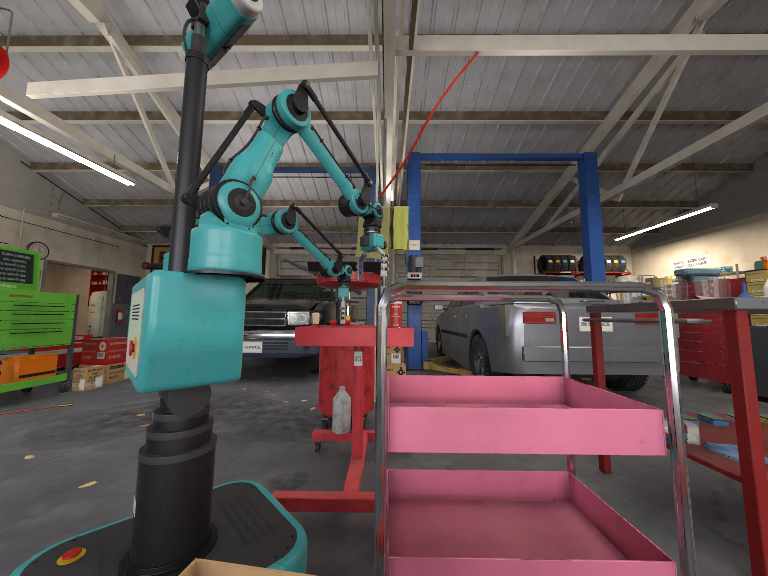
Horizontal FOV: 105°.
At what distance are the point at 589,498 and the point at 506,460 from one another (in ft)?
2.748

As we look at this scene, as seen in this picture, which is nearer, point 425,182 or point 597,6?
point 597,6

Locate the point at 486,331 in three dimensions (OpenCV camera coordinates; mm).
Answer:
(1092, 463, 3126)

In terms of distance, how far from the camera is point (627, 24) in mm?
4154

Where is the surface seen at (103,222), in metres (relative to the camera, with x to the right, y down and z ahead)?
(-7.873, -1.839, 8.239)

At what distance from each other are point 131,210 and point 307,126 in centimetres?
1010.2

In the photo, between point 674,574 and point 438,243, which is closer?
point 674,574

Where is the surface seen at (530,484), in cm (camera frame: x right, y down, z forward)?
(50.4, 67.6, 100.9)

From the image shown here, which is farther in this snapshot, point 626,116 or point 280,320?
point 626,116

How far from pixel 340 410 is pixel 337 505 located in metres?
0.637

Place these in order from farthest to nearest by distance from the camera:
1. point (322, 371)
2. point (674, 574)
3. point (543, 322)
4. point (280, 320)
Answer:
point (280, 320) → point (543, 322) → point (322, 371) → point (674, 574)

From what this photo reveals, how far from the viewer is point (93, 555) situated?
69.4 centimetres

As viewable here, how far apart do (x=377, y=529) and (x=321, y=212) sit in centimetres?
813.3

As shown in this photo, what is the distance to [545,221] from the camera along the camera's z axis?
8395 mm

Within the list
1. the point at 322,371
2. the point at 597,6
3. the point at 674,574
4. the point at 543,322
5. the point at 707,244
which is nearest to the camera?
the point at 674,574

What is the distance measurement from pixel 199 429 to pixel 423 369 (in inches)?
160.18

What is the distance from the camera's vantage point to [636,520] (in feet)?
3.875

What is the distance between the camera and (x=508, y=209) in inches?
312.58

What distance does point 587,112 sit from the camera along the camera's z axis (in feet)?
17.423

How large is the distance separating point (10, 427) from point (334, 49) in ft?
17.661

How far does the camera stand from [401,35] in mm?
2362

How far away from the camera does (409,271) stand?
458.2cm

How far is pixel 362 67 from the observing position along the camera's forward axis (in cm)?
260.2
